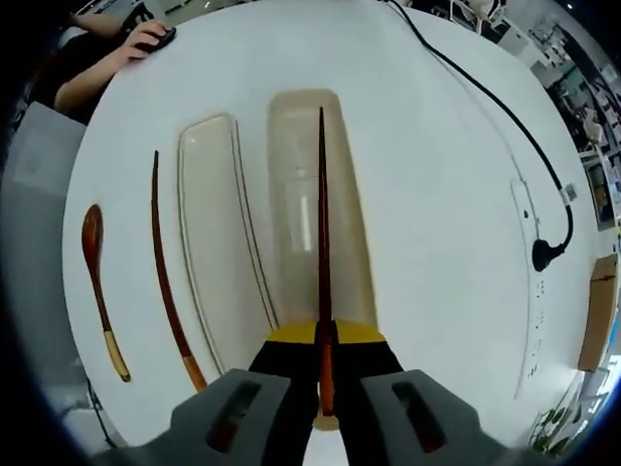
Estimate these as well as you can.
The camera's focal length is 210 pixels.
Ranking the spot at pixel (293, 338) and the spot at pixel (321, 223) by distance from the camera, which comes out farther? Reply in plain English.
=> The spot at pixel (321, 223) is the more distant one.
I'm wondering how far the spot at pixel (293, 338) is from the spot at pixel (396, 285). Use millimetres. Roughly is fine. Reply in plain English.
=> roughly 81 mm
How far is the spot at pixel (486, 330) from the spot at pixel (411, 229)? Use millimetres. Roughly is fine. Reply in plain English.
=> Roughly 126 mm.
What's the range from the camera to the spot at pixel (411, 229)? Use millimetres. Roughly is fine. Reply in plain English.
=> About 141 mm.
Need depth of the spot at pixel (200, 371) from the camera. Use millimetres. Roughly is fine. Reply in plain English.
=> About 120 mm from the camera.
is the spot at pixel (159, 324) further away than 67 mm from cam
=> Yes
